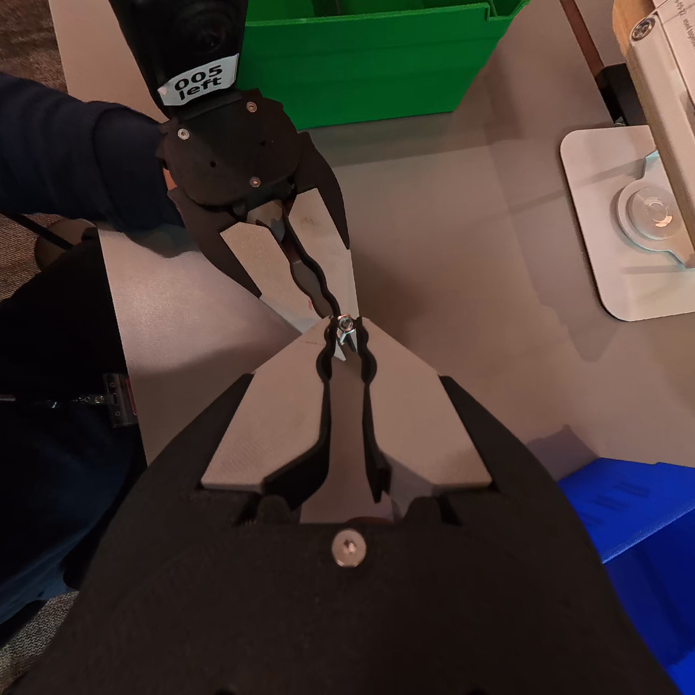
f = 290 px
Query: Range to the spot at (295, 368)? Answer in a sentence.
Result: Seen from the camera, the spot at (295, 368) lies at a depth of 9.8 centimeters.
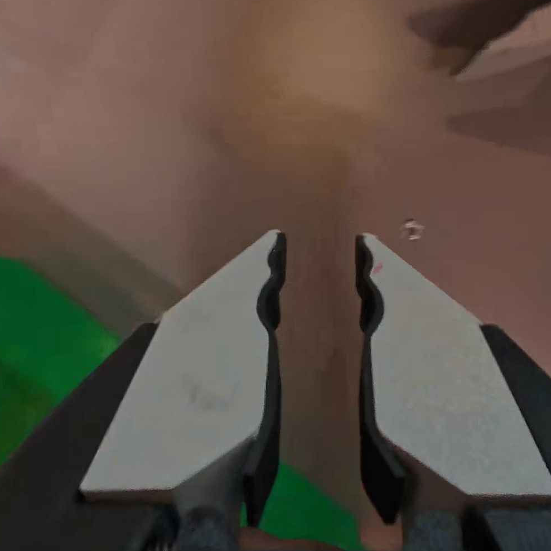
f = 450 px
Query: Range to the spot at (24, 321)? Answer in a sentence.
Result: Seen from the camera, the spot at (24, 321) lies at a depth of 22.6 centimeters.
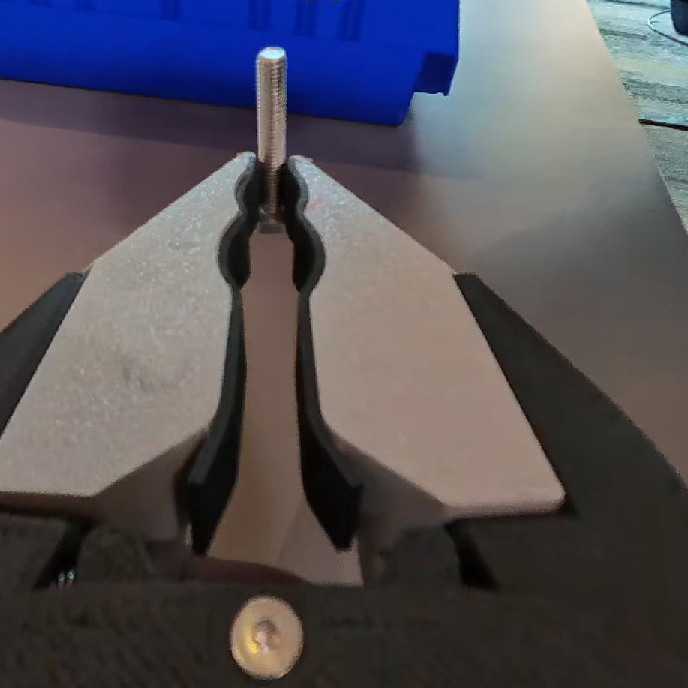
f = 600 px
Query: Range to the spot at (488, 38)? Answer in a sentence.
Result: Seen from the camera, the spot at (488, 38) lies at a depth of 43.2 centimeters.
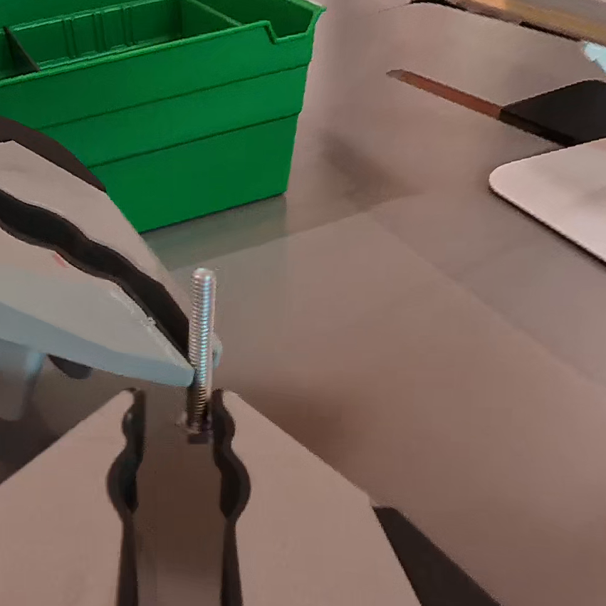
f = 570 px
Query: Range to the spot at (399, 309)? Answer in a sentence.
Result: Seen from the camera, the spot at (399, 309) lies at a depth of 32.3 centimeters.
